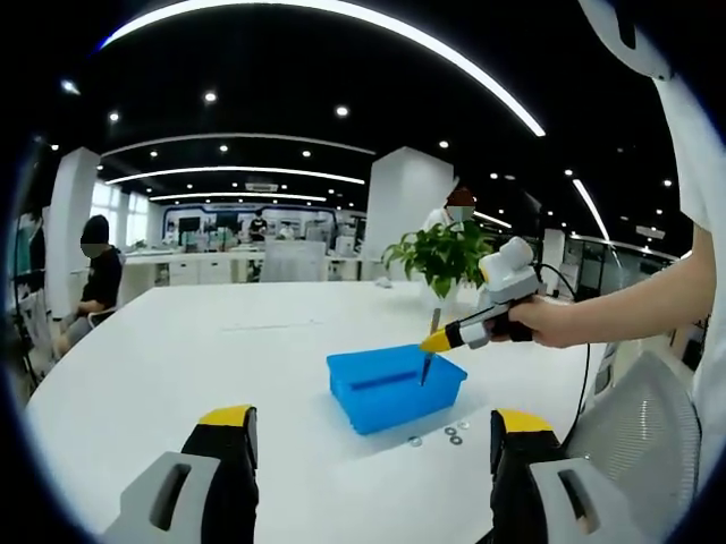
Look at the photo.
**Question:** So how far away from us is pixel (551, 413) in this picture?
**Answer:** Around 26.9 cm.

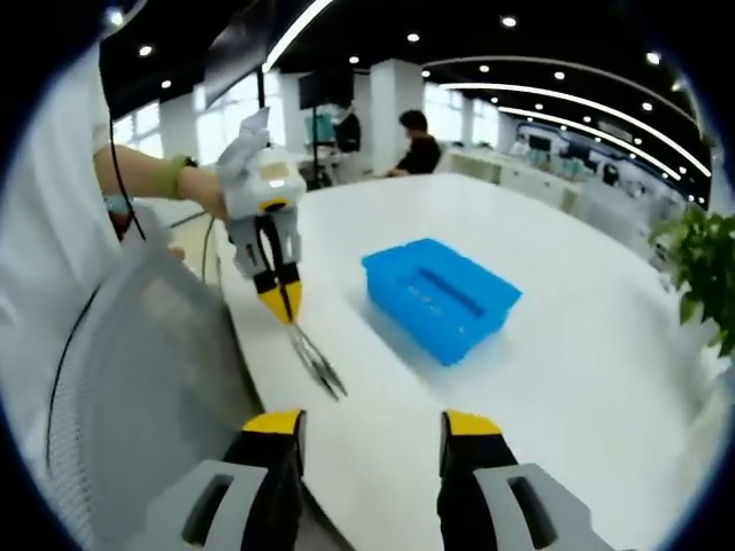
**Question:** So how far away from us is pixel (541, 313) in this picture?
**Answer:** Around 29.1 cm.

